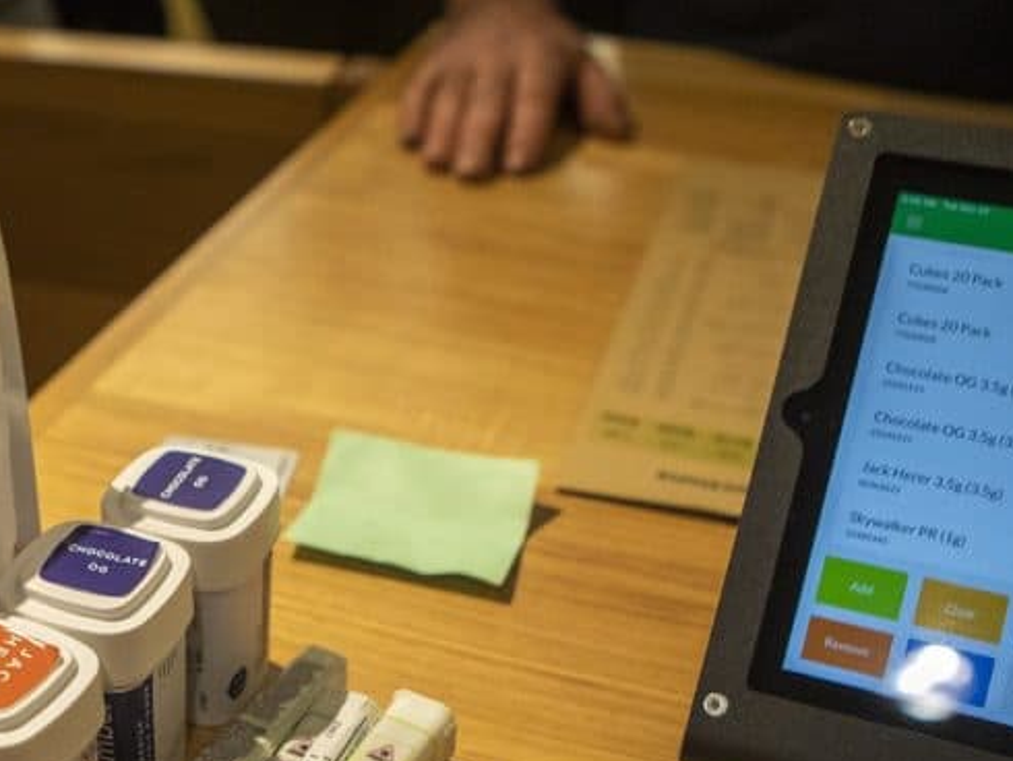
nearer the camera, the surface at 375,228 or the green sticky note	the green sticky note
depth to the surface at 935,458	66.9 cm
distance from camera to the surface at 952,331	66.9 cm
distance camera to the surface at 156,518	67.4 cm
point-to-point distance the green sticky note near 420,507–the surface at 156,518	16.9 cm
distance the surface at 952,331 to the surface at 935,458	3.9 cm
